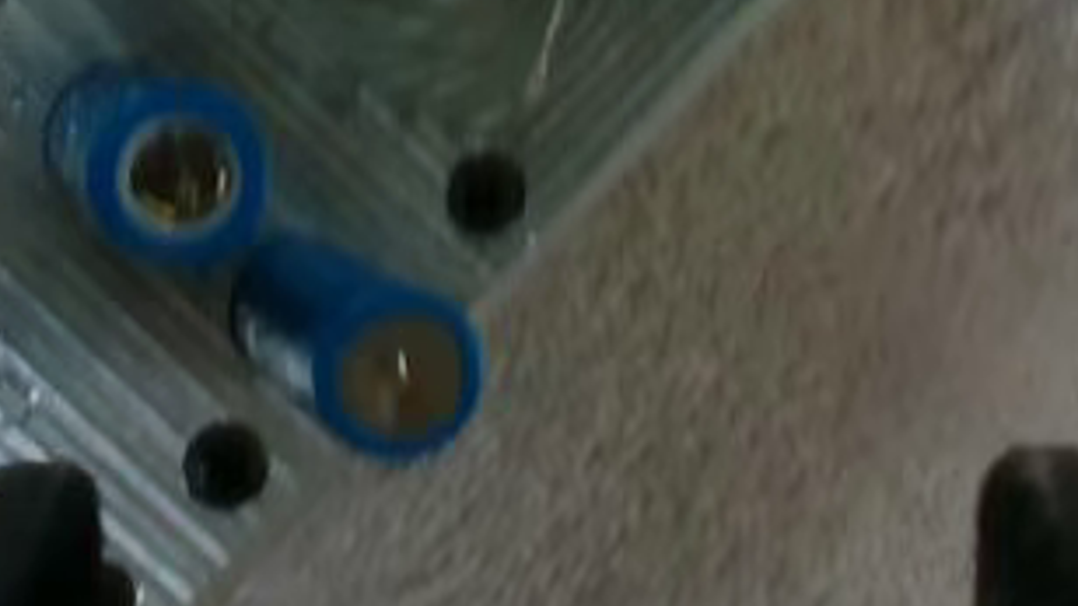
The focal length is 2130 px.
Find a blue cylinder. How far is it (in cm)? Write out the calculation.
Pixel: (379, 352)
Endpoints: (323, 419), (386, 275)
Size in pixels = sqrt((386 - 323)^2 + (419 - 275)^2) = 157 px
Real size: about 1.6 cm
Depth = focal length * real size / size in pixels = 2130 * 1.6 / 157 = 21.7 cm
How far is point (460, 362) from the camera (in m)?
0.22
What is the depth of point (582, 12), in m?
0.27
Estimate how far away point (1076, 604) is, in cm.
9.6
